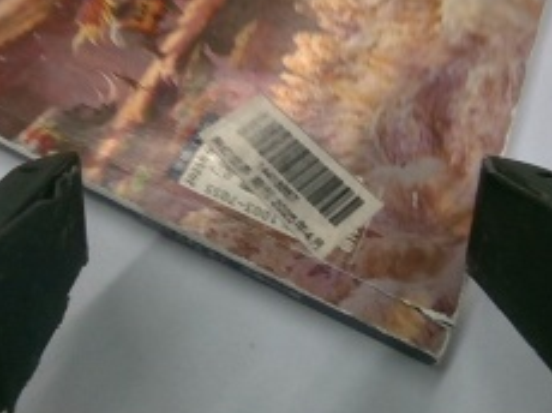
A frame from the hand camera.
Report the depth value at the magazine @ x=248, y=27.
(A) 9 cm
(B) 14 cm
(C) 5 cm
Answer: B
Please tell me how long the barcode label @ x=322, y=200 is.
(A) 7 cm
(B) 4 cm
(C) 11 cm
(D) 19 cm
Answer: B
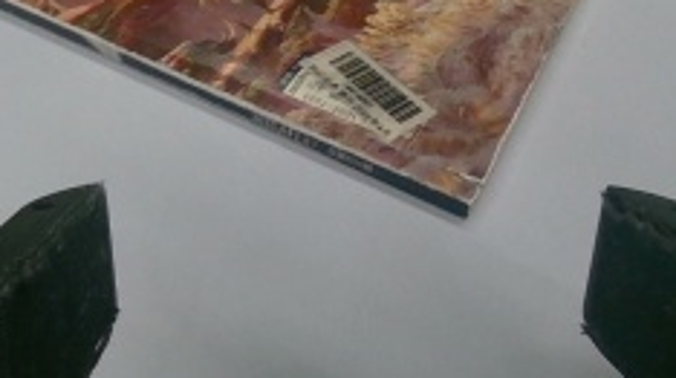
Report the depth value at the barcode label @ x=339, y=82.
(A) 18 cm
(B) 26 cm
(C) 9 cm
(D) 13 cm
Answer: A
